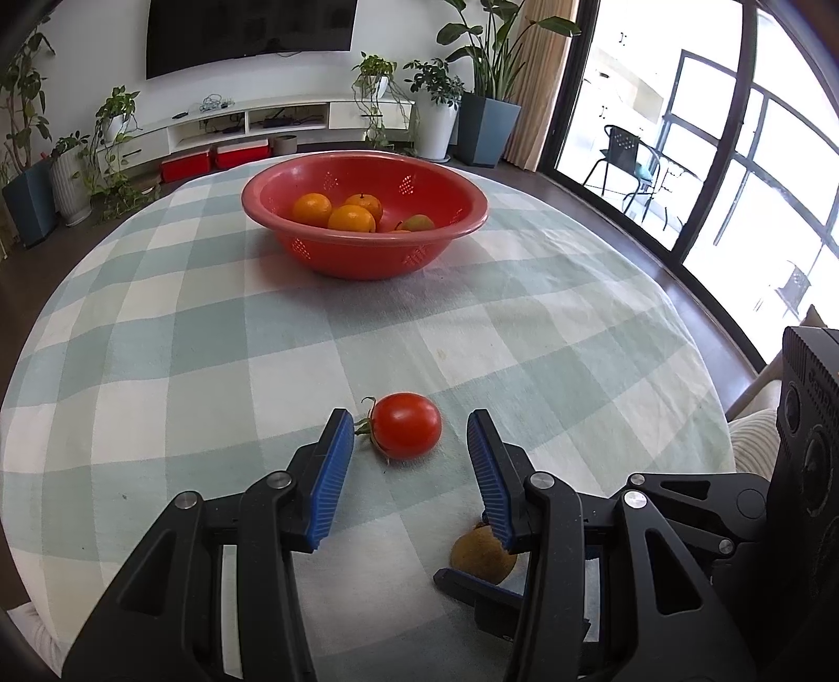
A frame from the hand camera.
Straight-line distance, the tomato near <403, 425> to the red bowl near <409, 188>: 25 cm.
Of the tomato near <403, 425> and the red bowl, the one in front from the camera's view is the tomato.
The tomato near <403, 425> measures 3 cm across.
